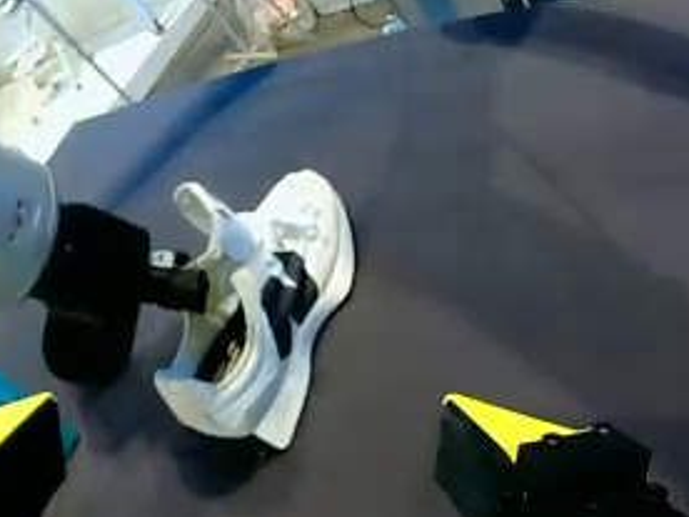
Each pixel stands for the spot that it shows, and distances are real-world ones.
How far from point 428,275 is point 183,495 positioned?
0.305 meters

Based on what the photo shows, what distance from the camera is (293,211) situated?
494 millimetres

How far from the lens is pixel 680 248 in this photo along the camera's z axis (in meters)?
0.365

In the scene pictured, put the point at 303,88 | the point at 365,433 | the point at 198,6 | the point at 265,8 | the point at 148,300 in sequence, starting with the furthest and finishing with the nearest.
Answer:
the point at 198,6 → the point at 265,8 → the point at 303,88 → the point at 365,433 → the point at 148,300

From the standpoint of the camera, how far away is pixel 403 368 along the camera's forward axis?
433mm

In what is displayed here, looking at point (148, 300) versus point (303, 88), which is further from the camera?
point (303, 88)

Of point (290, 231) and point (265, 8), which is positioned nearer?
point (290, 231)

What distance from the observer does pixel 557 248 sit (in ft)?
1.388

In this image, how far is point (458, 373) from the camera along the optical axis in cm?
40.7

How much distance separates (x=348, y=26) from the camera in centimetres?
234.0

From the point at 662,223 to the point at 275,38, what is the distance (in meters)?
2.463

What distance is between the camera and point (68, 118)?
312.1 cm

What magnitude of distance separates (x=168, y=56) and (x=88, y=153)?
8.123 feet

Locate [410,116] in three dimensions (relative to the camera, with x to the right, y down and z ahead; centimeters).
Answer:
(8.0, -16.3, 59.7)

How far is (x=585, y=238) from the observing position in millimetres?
415

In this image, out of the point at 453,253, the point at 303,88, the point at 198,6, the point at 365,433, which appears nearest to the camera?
the point at 365,433

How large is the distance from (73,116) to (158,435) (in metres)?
3.235

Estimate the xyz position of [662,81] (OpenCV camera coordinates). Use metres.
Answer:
(0.335, -0.166, 0.449)

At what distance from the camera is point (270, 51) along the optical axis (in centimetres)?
258.0

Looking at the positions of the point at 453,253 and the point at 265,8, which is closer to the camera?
the point at 453,253

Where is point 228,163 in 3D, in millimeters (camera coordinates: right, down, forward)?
(-163, -134, 725)

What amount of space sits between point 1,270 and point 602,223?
43.8 cm

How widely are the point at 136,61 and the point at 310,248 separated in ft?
10.407
